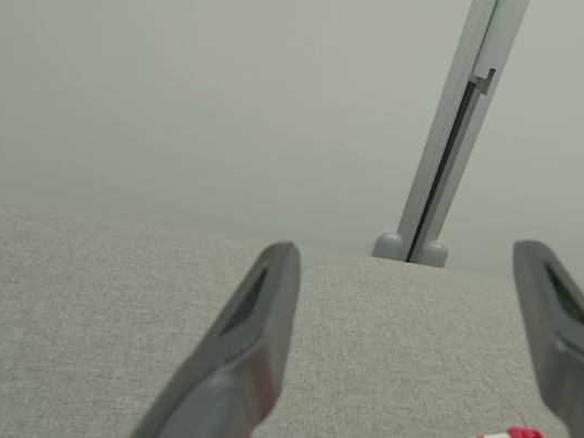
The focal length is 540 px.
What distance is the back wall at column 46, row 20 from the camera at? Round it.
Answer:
62 cm
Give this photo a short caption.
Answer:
Open gripper above a textured surface
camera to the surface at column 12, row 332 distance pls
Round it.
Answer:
29 cm
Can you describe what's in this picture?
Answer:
Your two gripper fingers reach over a textured fabric-like surface towards a plain wall with an upright metal-looking post, and a bit of something red and white shows at the bottom edge.
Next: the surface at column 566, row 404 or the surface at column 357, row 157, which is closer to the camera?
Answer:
the surface at column 566, row 404
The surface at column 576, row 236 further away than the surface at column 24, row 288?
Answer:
yep
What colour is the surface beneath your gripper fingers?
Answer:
It is grey.
